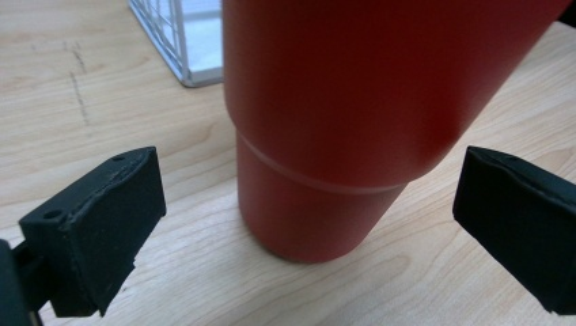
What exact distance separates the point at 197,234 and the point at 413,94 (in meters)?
0.113

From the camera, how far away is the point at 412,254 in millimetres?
149

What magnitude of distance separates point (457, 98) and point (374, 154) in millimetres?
23

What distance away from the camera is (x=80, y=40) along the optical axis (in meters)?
0.236

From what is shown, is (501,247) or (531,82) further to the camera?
(531,82)

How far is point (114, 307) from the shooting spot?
0.113 metres

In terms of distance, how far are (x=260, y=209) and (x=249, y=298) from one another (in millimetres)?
38

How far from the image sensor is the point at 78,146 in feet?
0.536

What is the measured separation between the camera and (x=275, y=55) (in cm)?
6.9

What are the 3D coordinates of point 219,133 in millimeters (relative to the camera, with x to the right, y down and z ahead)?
(-43, -18, 187)

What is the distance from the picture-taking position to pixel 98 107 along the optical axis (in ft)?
0.611

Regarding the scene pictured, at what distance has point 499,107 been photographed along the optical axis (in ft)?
0.855

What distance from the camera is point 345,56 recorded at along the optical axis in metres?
0.062

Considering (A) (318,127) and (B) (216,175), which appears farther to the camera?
(B) (216,175)

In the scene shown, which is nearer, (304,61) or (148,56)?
(304,61)

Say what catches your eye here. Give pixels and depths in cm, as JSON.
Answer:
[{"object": "red cup", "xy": [353, 116], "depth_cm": 7.1}]

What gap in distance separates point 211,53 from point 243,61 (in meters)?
0.164

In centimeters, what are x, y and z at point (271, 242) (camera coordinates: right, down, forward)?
(-0.7, 3.6, 13.1)
